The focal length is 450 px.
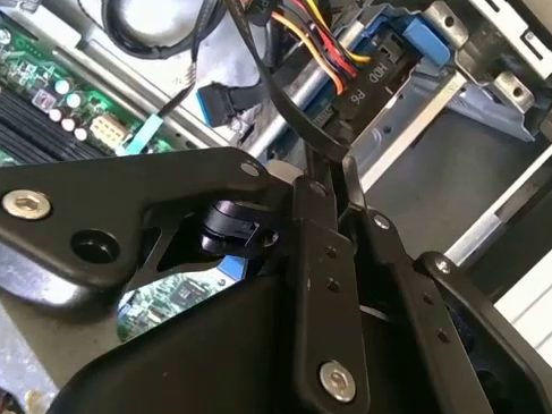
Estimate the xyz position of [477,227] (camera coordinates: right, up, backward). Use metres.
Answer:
(0.075, -0.008, -0.162)

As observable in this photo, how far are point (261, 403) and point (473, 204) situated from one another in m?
0.138

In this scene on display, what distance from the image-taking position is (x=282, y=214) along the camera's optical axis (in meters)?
0.112

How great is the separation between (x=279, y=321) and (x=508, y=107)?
0.433ft

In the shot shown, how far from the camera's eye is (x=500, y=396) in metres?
0.092

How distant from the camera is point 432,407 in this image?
69 mm

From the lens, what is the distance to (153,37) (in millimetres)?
291

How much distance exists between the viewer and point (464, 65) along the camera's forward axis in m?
0.154

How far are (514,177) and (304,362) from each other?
131 millimetres

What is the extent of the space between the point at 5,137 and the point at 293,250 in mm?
272

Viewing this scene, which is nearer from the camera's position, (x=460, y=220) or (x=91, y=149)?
(x=460, y=220)

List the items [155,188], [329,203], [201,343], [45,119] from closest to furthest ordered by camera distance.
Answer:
[201,343] → [155,188] → [329,203] → [45,119]

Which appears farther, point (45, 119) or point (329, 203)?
point (45, 119)

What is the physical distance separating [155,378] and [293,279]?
0.031 meters

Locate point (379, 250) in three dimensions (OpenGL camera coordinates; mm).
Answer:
(25, -10, -109)

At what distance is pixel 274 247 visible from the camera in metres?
0.108

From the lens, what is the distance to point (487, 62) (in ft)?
0.499

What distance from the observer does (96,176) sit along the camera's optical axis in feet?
0.279

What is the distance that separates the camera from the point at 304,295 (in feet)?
0.255

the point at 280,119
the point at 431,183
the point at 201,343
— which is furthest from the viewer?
the point at 431,183

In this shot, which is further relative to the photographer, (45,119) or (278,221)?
(45,119)

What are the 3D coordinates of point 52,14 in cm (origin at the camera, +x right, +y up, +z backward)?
(-13.7, 11.9, -27.7)

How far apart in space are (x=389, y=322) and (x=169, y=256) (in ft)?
0.169
